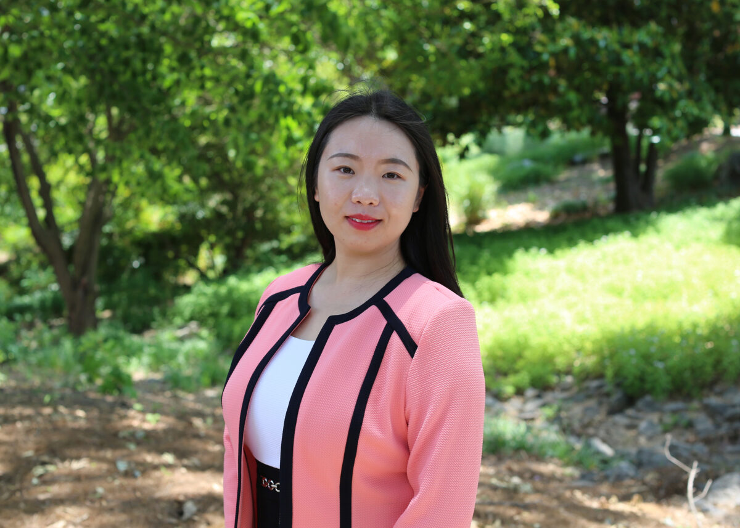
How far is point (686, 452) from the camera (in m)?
4.164
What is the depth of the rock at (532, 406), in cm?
531.2
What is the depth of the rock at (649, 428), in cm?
463.7
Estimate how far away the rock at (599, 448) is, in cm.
448.0
